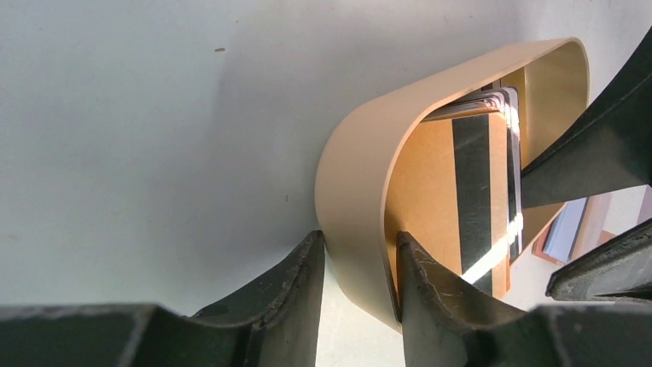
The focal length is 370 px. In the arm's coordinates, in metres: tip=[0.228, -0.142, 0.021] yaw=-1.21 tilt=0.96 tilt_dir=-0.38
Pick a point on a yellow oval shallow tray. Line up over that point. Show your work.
Yellow oval shallow tray: at (350, 186)
Going straight down, the gripper lands at: (334, 230)
Error right in the image: about -0.014 m, ignoring height (the point only appears right of the landing spot because of the viewpoint)
Error up in the image: about 0.026 m
Image right, in the arm's axes = (cos(yaw), sin(yaw)) = (cos(-1.21), sin(-1.21)) = (0.353, -0.936)
Image up, in the arm's axes = (-sin(yaw), cos(yaw)) = (0.936, 0.353)
Move = error right * image right + error up * image up = -0.014 * (0.353, -0.936) + 0.026 * (0.936, 0.353) = (0.019, 0.022) m
Goal = tip + move = (0.228, -0.142) + (0.019, 0.022) = (0.247, -0.120) m
Distance to move = sqrt(0.019^2 + 0.022^2) = 0.029 m
Lined up before moving (within 0.02 m)? 0.029 >= 0.02, so no
